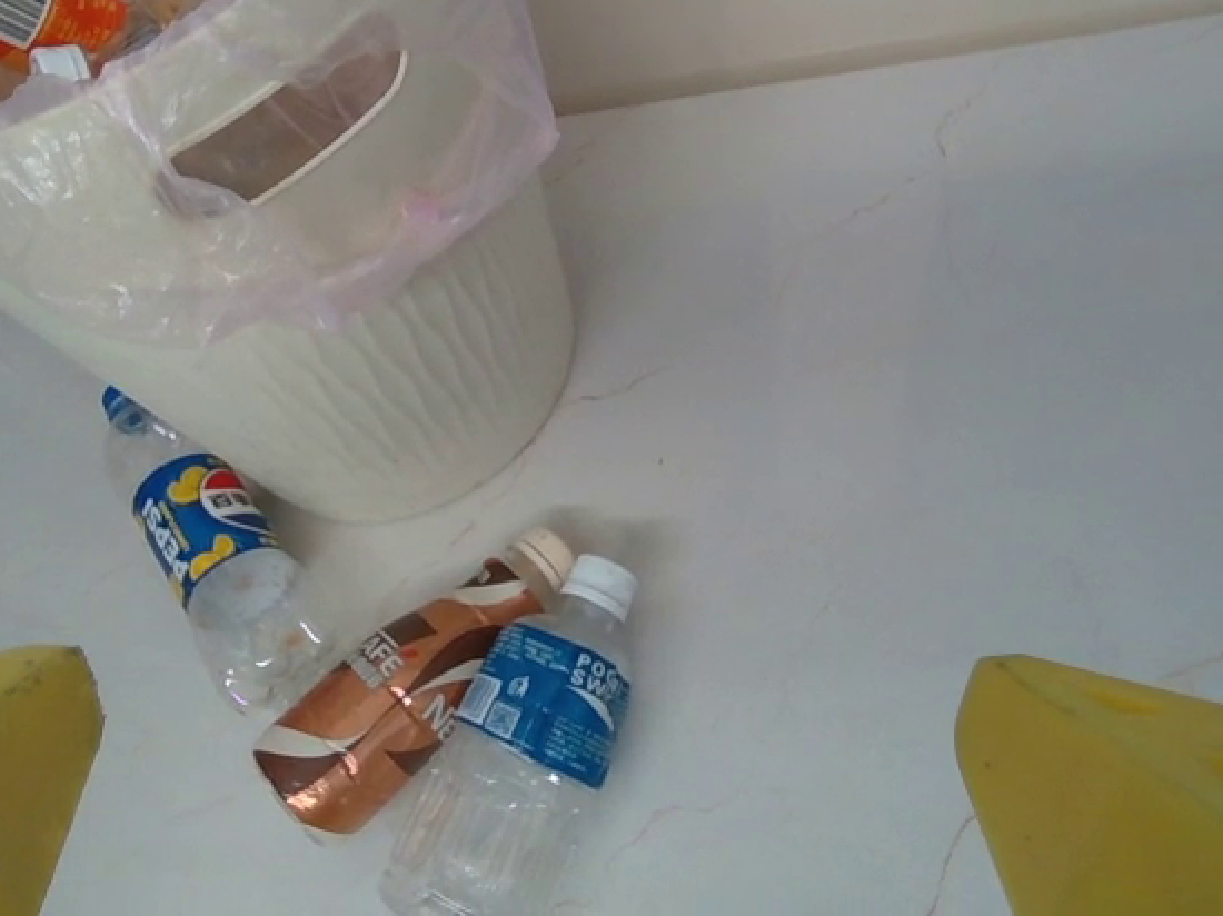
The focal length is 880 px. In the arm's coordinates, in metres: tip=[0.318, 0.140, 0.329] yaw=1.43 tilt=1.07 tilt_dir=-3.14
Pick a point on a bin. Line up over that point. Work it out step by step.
Bin: at (332, 299)
Spot straight below the gripper: (726, 886)
Error right in the image ≈ -0.089 m
Error up in the image ≈ 0.151 m
Image right, in the arm's axes = (cos(yaw), sin(yaw)) = (cos(1.43), sin(1.43)) = (0.140, 0.990)
Image up, in the arm's axes = (-sin(yaw), cos(yaw)) = (-0.990, 0.140)
Move = error right × image right + error up × image up = -0.089 × (0.140, 0.990) + 0.151 × (-0.990, 0.140) = (-0.162, -0.067) m
Goal = tip + move = (0.318, 0.140) + (-0.162, -0.067) = (0.156, 0.073) m
Distance to move = √((-0.162)² + (-0.067)²) = 0.175 m
Lined up before the move (within 0.02 m)? 0.175 ≥ 0.02, so no
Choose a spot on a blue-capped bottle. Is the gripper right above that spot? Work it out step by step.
Blue-capped bottle: at (210, 536)
Spot straight below the gripper: (726, 886)
Error right in the image ≈ -0.228 m
Error up in the image ≈ 0.150 m
Image right, in the arm's axes = (cos(yaw), sin(yaw)) = (cos(1.43), sin(1.43)) = (0.140, 0.990)
Image up, in the arm's axes = (-sin(yaw), cos(yaw)) = (-0.990, 0.140)
Move = error right × image right + error up × image up = -0.228 × (0.140, 0.990) + 0.150 × (-0.990, 0.140) = (-0.180, -0.205) m
Goal = tip + move = (0.318, 0.140) + (-0.180, -0.205) = (0.138, -0.065) m
Distance to move = √((-0.180)² + (-0.205)²) = 0.273 m
Lined up (within 0.02 m)? 0.273 ≥ 0.02, so no
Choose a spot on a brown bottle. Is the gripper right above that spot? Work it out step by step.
Brown bottle: at (347, 748)
Spot straight below the gripper: (726, 886)
Error right in the image ≈ -0.143 m
Error up in the image ≈ 0.048 m
Image right, in the arm's axes = (cos(yaw), sin(yaw)) = (cos(1.43), sin(1.43)) = (0.140, 0.990)
Image up, in the arm's axes = (-sin(yaw), cos(yaw)) = (-0.990, 0.140)
Move = error right × image right + error up × image up = -0.143 × (0.140, 0.990) + 0.048 × (-0.990, 0.140) = (-0.068, -0.135) m
Goal = tip + move = (0.318, 0.140) + (-0.068, -0.135) = (0.250, 0.005) m
Distance to move = √((-0.068)² + (-0.135)²) = 0.151 m
Lined up (within 0.02 m)? 0.151 ≥ 0.02, so no
